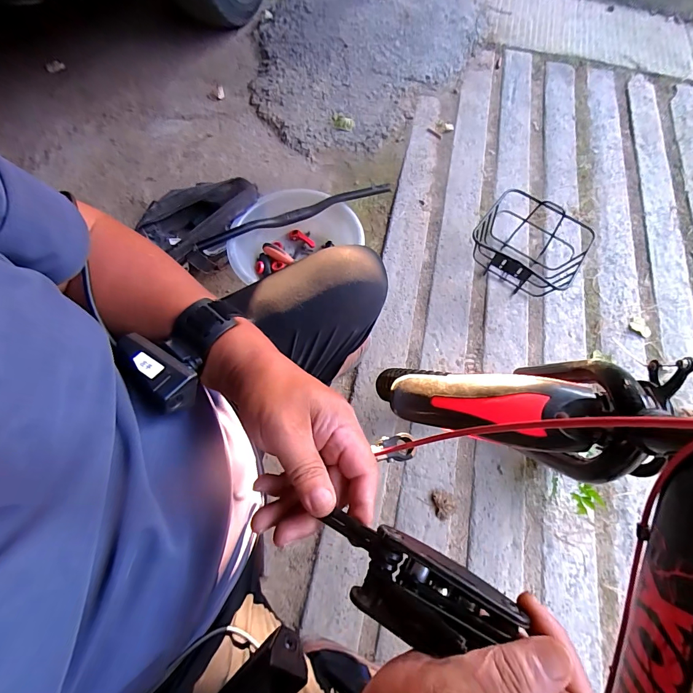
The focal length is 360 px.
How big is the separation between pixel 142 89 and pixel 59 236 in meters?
1.44

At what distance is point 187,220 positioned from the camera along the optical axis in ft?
3.49

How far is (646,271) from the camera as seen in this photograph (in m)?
1.02

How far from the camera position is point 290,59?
1.35 m

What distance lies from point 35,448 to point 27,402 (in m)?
0.02

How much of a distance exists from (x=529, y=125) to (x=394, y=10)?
67.2 cm

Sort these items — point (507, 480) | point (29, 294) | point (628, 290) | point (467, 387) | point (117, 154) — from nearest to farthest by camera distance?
point (29, 294) < point (467, 387) < point (507, 480) < point (628, 290) < point (117, 154)

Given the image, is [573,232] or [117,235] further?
[573,232]

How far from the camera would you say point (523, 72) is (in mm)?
1305

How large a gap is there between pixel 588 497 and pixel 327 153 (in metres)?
1.20

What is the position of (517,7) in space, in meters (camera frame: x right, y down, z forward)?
(0.672, -1.333, 1.429)

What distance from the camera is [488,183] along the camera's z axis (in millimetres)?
1142

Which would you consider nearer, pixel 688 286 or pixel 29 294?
pixel 29 294

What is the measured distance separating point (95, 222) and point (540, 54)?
1.68 m

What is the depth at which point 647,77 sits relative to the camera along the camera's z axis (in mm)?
1290

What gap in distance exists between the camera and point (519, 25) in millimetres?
1371

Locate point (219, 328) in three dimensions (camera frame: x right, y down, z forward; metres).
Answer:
(-0.100, -0.014, 0.286)

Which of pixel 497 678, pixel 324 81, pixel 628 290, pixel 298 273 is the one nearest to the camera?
pixel 497 678

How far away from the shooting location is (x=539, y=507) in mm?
789

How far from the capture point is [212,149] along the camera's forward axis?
120.5cm

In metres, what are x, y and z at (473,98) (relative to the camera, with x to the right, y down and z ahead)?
(0.447, -0.869, 1.275)

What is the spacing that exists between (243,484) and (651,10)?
2223 millimetres

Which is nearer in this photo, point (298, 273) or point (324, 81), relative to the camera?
point (298, 273)
